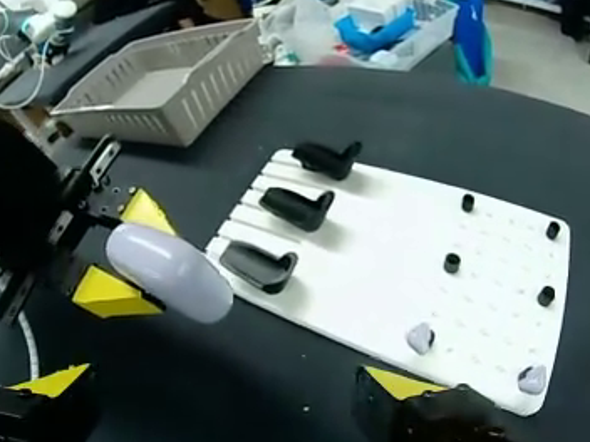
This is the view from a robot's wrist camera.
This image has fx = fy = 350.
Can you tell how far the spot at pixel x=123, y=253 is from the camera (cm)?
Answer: Estimated at 12.3 cm.
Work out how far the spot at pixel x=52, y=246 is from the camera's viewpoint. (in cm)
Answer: 16.4 cm or so.
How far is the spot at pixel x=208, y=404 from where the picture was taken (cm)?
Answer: 22.9 cm.
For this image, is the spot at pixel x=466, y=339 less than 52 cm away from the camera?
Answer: yes
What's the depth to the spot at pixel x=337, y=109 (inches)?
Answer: About 16.2 in.
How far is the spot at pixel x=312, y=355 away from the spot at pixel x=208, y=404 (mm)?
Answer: About 85 mm.
